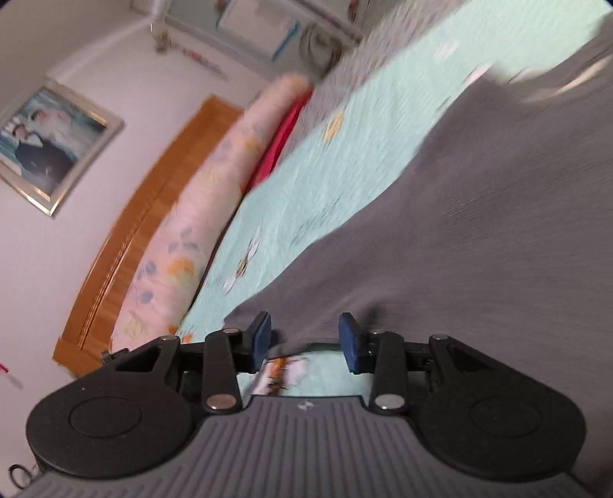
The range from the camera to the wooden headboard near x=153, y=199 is 1261 mm.
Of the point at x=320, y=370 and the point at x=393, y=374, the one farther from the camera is the point at x=320, y=370.
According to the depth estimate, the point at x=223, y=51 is 1979 mm from the camera.
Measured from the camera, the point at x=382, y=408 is 56 mm away.
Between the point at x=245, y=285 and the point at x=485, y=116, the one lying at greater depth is the point at x=245, y=285.
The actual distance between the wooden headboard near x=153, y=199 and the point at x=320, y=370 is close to 1337 mm.
